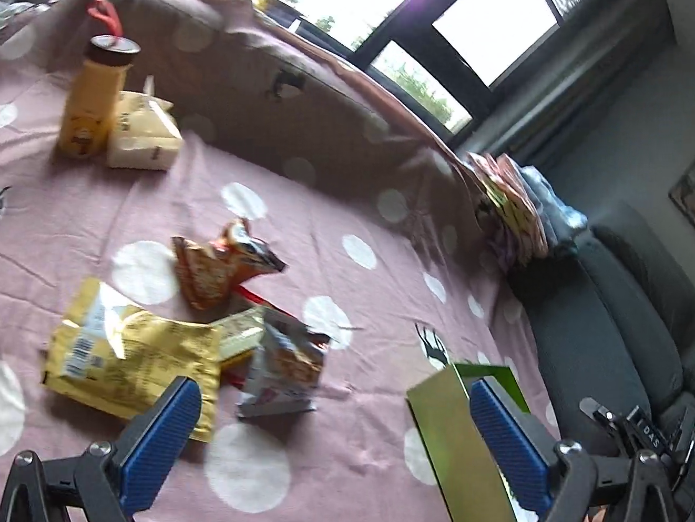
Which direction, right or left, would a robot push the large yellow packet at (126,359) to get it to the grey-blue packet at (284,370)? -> right
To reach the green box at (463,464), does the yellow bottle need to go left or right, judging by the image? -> right
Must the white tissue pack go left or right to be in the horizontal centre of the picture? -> right
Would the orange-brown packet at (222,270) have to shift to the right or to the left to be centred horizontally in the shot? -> right
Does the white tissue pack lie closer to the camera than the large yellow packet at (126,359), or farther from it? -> farther
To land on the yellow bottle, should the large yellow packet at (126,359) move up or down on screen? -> up
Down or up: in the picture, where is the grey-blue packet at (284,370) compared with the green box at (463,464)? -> up
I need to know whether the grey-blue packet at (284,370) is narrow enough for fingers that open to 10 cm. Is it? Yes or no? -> yes
